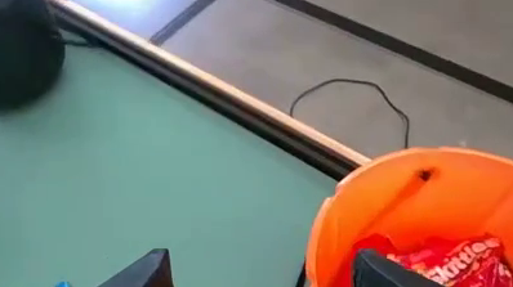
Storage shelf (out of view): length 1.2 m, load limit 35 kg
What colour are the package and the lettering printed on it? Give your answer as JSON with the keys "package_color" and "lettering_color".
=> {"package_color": "red", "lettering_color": "white"}
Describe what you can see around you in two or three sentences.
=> I'm looking down at a plain green surface with a light-coloured edge, beyond which there is a grey area with dark lines and a thin black cable. An orange bucket with a red packet inside stands at the lower right, and a dark, blurry object is at the upper left. The dark tips of my gripper show along the bottom.
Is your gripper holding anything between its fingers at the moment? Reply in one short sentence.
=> No, nothing can be seen held between my gripper's fingers.
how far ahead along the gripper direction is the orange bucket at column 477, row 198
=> Around 189 mm forward.
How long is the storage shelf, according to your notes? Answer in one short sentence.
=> The storage shelf is 1.2 m long.
